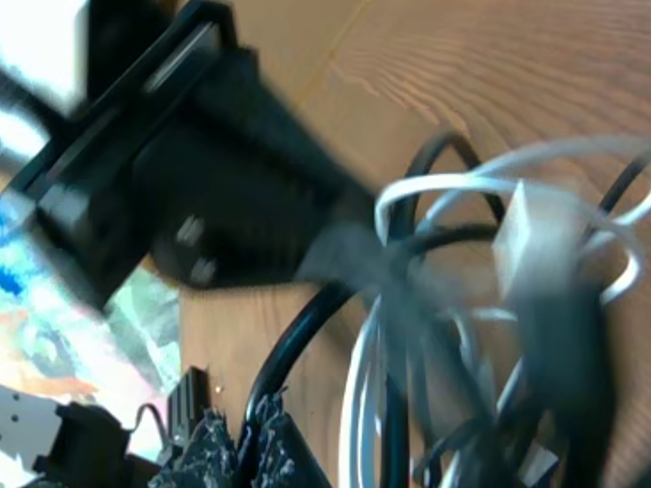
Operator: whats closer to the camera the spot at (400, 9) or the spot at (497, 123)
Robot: Closer: the spot at (497, 123)
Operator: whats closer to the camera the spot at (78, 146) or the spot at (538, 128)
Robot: Closer: the spot at (78, 146)
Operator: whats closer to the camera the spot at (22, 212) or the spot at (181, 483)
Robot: Closer: the spot at (181, 483)
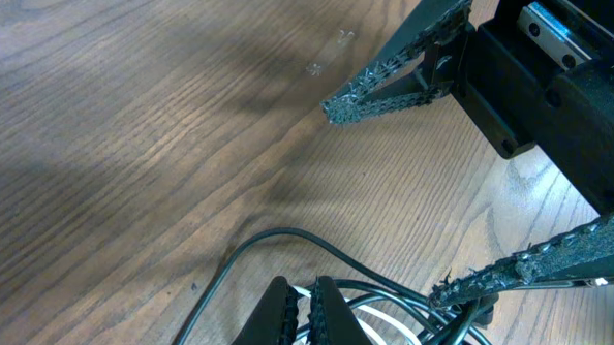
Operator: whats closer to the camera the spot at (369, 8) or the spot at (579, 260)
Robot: Closer: the spot at (579, 260)
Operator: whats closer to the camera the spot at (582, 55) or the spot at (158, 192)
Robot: Closer: the spot at (582, 55)
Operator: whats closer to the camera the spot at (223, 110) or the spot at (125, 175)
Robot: Closer: the spot at (125, 175)
